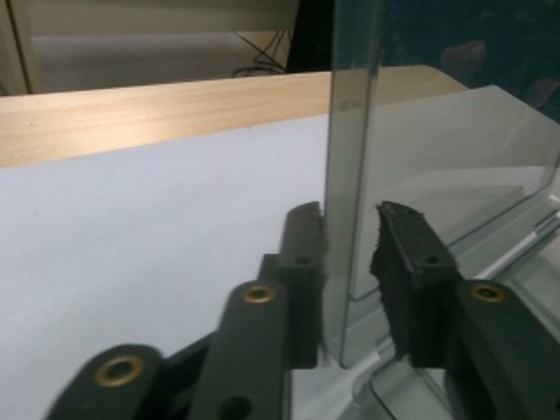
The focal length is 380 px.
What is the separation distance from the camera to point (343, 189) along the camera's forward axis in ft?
0.292

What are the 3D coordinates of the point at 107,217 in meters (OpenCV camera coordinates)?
(-0.081, 0.004, 0.186)

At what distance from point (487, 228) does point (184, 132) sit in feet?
0.708

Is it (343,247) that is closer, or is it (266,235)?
(343,247)

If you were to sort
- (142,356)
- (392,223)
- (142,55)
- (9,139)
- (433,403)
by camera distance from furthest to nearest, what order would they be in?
(142,55) > (9,139) > (433,403) > (392,223) > (142,356)

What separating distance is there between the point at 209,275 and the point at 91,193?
0.073 m

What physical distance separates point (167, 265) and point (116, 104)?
173 mm

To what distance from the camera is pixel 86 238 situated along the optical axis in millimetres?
175

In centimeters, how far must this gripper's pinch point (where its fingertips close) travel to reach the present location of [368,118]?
3.7

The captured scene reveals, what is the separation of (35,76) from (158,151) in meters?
1.307

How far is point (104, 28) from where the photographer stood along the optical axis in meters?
1.303

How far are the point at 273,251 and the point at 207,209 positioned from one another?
4.3 cm

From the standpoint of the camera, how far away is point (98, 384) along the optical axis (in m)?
0.056

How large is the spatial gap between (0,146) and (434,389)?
26.8 cm

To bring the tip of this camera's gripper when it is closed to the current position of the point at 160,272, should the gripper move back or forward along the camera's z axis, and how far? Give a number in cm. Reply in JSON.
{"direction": "forward", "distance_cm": 6.1}

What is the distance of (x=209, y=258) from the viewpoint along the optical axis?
0.599 feet

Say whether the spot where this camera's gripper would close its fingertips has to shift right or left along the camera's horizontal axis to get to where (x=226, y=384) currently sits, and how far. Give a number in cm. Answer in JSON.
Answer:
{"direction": "left", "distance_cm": 2.7}

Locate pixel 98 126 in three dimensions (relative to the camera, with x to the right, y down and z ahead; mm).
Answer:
(-123, -57, 270)

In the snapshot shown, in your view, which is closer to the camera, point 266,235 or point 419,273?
point 419,273

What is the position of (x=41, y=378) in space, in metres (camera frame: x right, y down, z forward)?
(-0.079, 0.056, 0.133)

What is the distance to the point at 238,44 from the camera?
6.287 ft

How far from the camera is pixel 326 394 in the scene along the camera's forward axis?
146 mm

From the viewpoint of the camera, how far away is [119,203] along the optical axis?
0.193 metres

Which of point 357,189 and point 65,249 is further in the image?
point 65,249

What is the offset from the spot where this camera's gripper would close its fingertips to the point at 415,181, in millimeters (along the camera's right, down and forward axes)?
(33, -13, 33)

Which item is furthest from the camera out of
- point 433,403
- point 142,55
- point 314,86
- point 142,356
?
point 142,55

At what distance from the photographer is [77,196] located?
191 millimetres
